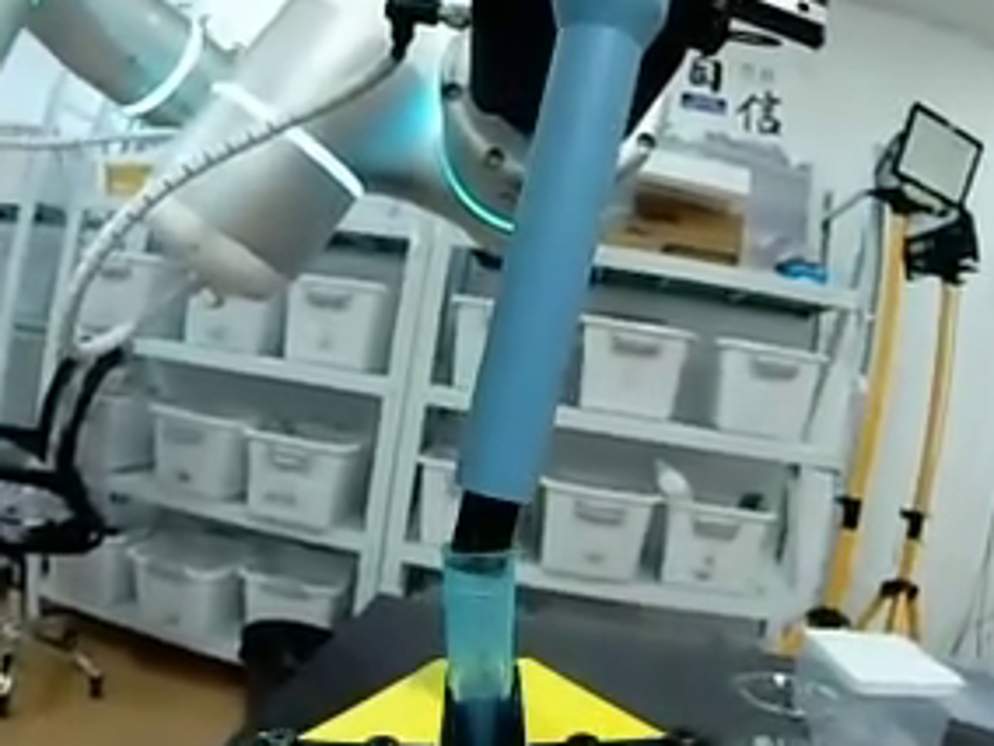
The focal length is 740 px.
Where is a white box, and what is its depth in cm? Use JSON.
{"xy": [631, 358], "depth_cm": 183.2}
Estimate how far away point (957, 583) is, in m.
2.144
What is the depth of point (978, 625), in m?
2.137
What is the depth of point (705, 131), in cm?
231.2
